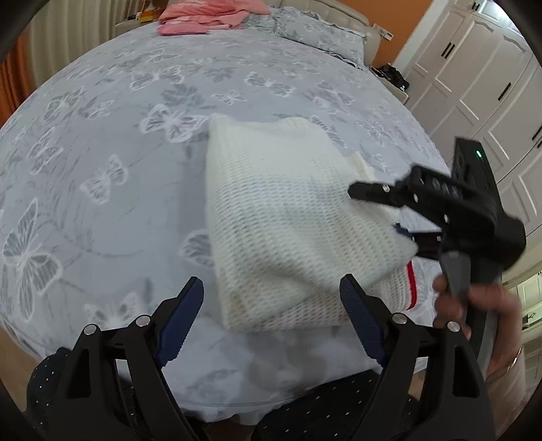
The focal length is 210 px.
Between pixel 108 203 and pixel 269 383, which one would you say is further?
pixel 108 203

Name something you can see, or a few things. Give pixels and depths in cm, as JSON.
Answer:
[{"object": "bed", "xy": [112, 142], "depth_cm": 23.4}, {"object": "cream knitted sweater", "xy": [284, 217], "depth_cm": 17.3}]

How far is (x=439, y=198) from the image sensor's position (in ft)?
0.371

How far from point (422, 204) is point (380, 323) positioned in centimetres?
11.5

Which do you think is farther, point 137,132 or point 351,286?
point 137,132

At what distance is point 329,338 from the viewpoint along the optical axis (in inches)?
7.66

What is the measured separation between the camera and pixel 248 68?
0.483 m

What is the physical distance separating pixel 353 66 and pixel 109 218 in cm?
154.3

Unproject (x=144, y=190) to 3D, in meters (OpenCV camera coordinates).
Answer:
(-0.152, -0.037, 0.218)

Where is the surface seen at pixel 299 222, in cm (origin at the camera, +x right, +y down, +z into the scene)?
(2.5, 0.1, 17.5)

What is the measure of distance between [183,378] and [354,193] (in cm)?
23.1

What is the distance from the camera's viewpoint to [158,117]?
0.940 ft

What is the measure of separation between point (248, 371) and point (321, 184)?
0.199 meters

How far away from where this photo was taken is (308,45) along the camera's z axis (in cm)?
98.1

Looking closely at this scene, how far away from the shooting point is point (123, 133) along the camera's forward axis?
0.249 meters

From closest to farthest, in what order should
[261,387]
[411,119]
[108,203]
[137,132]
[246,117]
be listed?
[261,387]
[108,203]
[137,132]
[246,117]
[411,119]

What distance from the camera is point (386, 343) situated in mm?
61

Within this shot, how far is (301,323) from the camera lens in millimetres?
168
